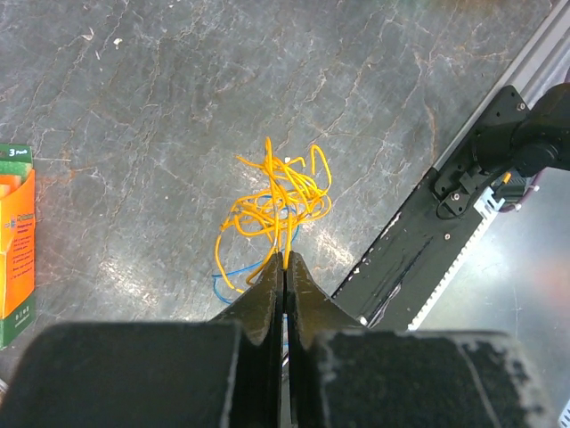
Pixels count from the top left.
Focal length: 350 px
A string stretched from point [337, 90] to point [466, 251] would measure 28.3 cm.
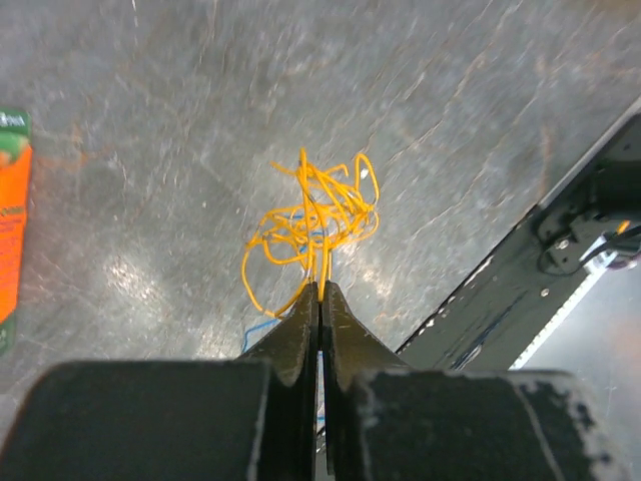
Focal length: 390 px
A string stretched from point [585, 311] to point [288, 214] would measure 36.8 cm.
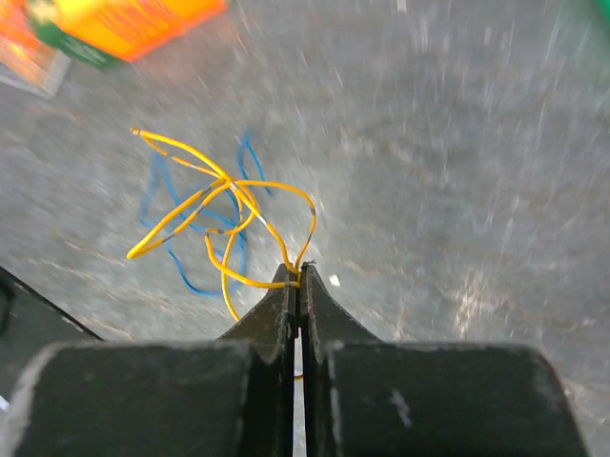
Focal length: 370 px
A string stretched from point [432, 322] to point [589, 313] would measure 9.0 cm.
